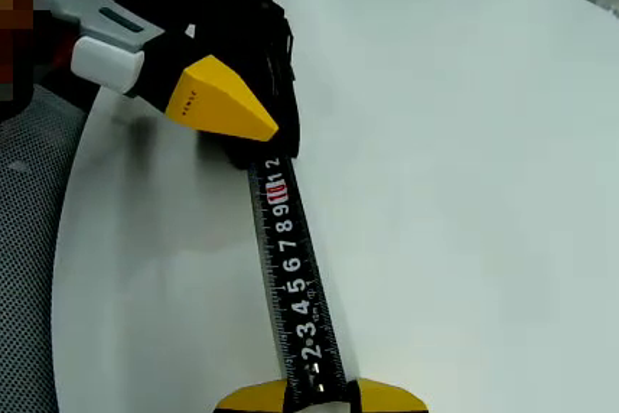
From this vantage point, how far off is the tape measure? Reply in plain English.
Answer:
In camera coordinates, the tape measure has a depth of 11.9 centimeters.
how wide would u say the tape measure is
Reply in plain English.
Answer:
The breadth of the tape measure is about 2.4 centimeters.
